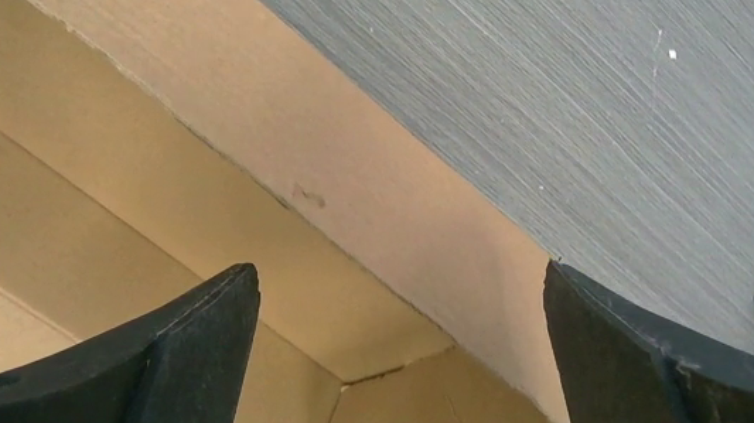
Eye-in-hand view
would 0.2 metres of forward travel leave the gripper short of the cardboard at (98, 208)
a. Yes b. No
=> b.
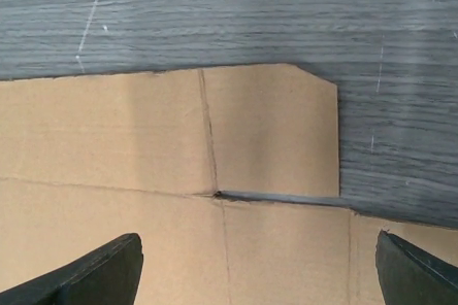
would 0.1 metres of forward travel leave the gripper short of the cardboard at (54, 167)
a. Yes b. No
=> b.
